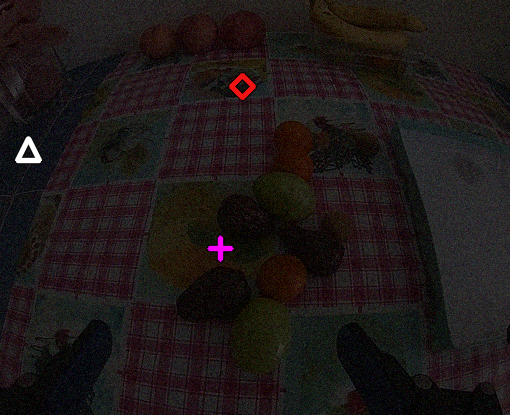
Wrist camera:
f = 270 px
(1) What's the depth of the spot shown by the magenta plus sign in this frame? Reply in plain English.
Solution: It's 8.8 inches away.
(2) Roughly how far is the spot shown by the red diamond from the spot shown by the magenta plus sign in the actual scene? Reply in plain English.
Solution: ~9.1 inches
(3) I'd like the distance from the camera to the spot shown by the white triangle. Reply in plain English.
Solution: It's 13.2 inches away.
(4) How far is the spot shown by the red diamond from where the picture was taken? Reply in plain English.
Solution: It's 13.4 inches away.
